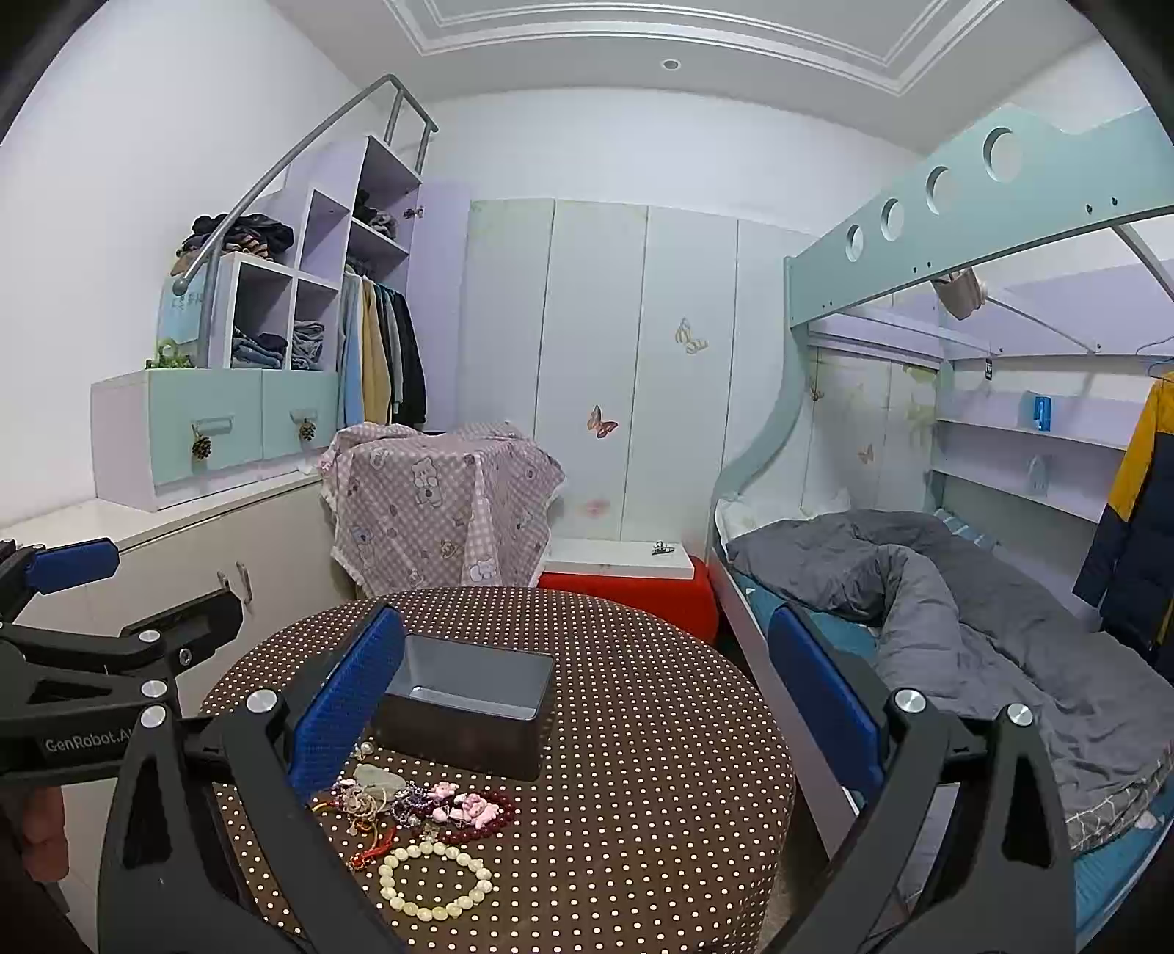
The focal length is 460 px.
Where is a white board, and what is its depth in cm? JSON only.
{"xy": [596, 243], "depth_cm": 169.8}
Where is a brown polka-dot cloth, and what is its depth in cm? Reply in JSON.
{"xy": [646, 839], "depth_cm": 23.6}
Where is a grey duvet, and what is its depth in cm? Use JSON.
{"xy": [833, 568], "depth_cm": 119.8}
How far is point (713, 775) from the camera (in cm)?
29.9
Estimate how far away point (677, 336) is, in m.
1.747
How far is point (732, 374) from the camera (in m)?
1.757
